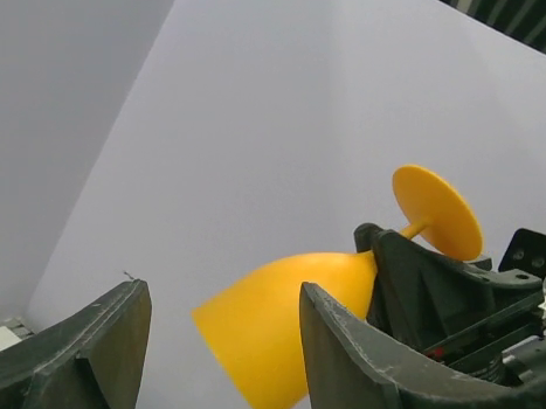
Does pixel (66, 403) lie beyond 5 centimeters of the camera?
Yes
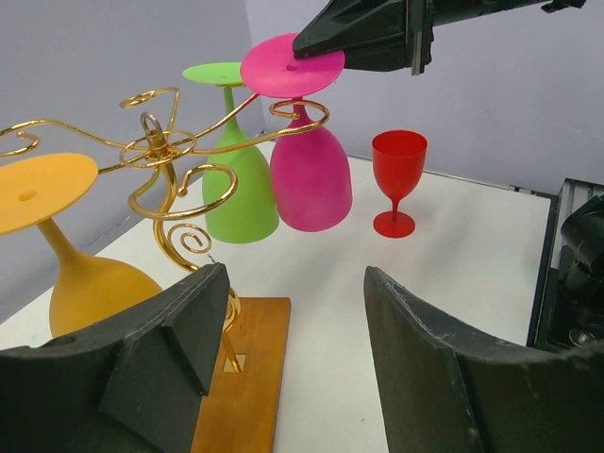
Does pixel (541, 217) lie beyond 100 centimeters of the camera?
No
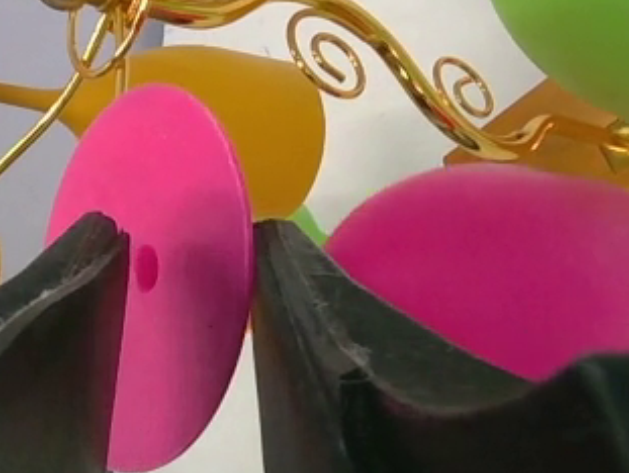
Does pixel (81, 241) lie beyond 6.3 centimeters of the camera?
Yes
